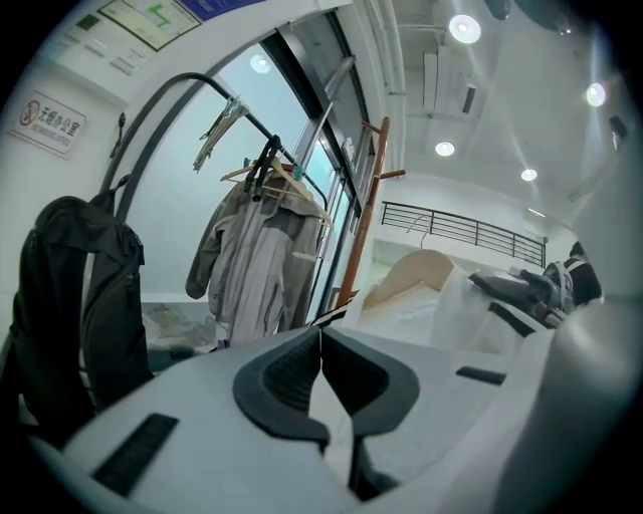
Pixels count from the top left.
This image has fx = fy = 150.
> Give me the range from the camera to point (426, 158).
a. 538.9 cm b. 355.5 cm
b
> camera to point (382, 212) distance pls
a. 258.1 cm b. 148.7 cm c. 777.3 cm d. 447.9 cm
d
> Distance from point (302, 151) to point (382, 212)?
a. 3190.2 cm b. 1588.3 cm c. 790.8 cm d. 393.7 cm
d
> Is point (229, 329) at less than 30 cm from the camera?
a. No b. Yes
a
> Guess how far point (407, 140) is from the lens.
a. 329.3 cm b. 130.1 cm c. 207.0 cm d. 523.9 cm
a
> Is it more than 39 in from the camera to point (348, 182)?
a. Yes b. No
a
